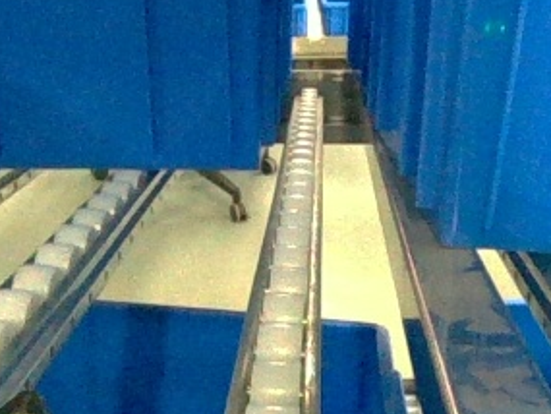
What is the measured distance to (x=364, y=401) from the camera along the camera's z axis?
0.842 meters

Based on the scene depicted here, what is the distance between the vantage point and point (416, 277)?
391 millimetres

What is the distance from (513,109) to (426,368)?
0.455ft

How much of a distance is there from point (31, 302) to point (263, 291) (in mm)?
130

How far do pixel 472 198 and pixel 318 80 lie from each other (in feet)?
2.287

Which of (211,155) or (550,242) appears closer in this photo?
(550,242)

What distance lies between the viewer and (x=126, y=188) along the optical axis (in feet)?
2.127

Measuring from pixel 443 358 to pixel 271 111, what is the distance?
1.345 ft

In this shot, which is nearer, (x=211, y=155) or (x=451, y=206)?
(x=451, y=206)

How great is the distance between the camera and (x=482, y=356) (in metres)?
0.318

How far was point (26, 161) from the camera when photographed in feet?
2.255

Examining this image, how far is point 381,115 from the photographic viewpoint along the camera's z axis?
676mm

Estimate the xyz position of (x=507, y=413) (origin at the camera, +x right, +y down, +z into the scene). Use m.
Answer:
(0.086, 0.077, 0.283)

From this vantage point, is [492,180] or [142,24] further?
[142,24]

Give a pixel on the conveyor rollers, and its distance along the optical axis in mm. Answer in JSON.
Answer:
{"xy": [273, 399], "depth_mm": 334}

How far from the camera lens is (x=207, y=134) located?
67.1cm

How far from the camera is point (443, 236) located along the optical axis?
0.417 meters

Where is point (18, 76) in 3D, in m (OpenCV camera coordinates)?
(-0.211, -0.108, 0.661)
